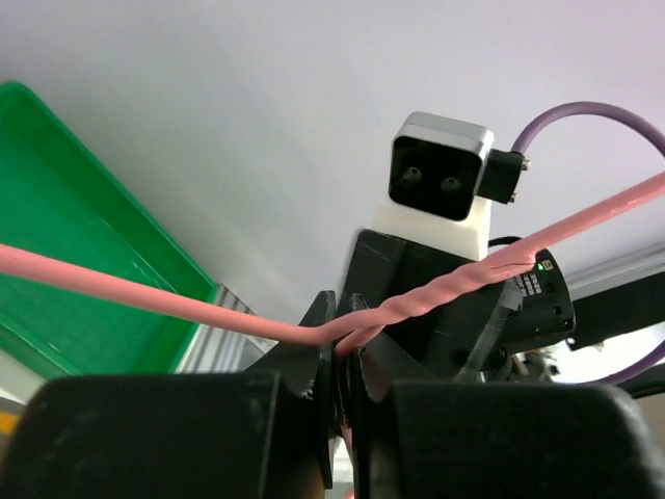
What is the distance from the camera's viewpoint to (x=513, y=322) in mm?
253

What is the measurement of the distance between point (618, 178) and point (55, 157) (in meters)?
0.768

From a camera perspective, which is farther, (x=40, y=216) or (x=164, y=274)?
(x=164, y=274)

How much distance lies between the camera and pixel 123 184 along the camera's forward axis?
2.026 ft

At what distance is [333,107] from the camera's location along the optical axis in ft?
1.728

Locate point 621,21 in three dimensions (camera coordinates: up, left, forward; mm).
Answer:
(255, -316, 447)

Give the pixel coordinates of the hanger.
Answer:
[125,286]

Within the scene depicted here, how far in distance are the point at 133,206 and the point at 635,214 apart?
733 millimetres

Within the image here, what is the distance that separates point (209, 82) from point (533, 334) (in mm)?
475

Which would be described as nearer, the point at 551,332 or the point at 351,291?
the point at 351,291

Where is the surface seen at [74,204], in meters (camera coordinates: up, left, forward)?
(0.062, 0.356, 0.543)

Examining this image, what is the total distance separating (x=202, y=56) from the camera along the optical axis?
0.500 m

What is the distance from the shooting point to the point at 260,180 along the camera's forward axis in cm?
60.0

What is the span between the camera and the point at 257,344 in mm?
760

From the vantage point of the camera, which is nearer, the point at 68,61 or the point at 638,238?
the point at 68,61

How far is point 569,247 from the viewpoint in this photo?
0.648 m

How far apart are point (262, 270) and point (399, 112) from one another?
0.355 metres

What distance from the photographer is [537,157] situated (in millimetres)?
553
